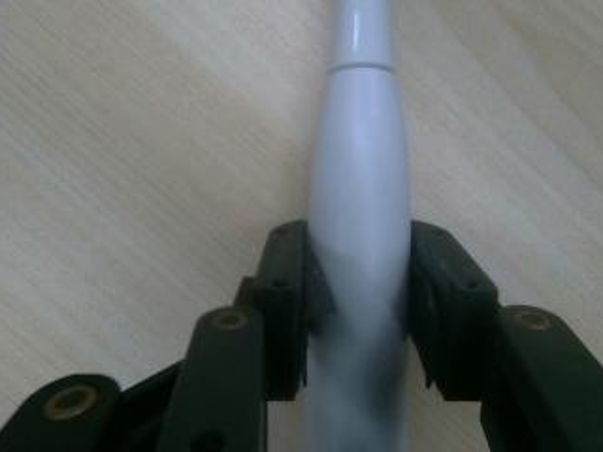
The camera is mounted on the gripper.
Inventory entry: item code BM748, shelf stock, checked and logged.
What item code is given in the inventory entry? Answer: BM748
Camera-to-spot at (147, 242) range (millimetres)? Return JSON. Answer: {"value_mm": 120}
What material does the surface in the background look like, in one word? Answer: wood
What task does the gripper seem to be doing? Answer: gripping a long, smooth object
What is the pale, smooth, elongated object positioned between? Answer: the two black gripper fingers
i need the depth for the white tube at pixel (362, 159)
Report lengths in millimetres. Return JSON. Answer: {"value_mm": 83}
